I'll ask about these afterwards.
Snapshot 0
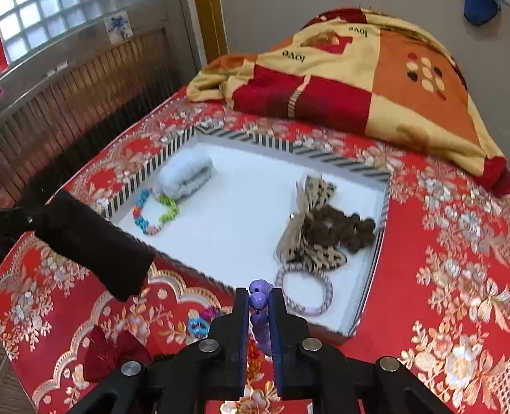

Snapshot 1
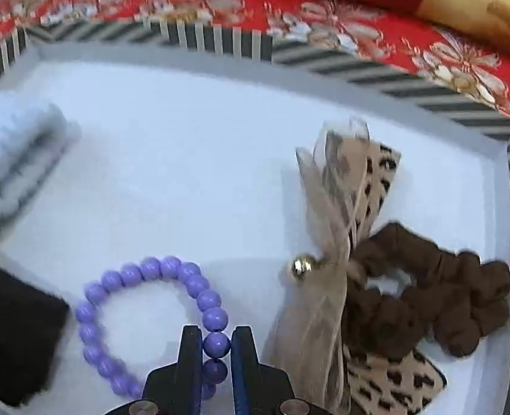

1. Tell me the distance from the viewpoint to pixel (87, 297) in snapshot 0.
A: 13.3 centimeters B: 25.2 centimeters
B
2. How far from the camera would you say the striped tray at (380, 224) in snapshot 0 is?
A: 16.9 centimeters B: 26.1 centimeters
B
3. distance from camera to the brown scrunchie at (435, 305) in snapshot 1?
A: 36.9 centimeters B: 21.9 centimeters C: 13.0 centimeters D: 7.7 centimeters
C
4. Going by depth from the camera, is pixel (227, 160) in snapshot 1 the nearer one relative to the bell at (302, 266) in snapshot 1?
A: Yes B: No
B
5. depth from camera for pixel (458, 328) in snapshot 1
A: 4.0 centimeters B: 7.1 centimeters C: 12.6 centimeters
C
